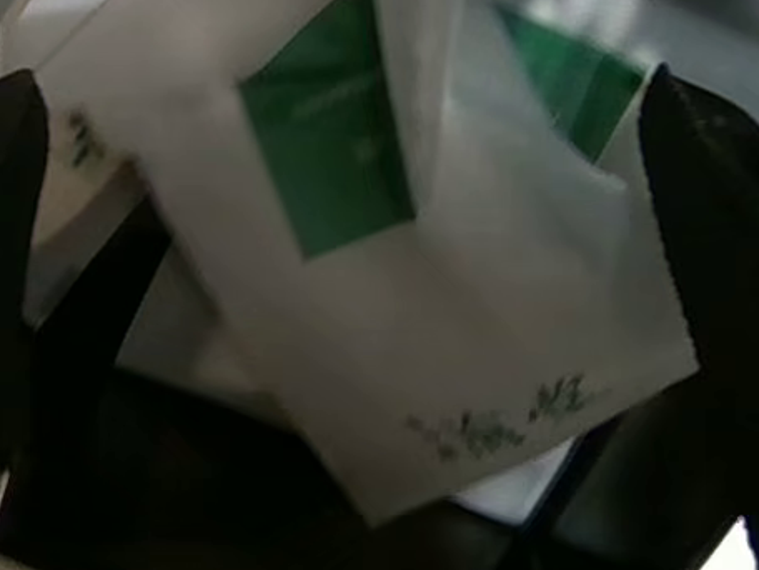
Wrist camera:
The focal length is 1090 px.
Q: Please work out how wide the green square label at (318, 90) is. No need to be exact. Write numbers in words.
A: two centimetres
Q: Figure out the length of the green square label at (318, 90). No need to be exact. Write numbers in words.
A: three centimetres
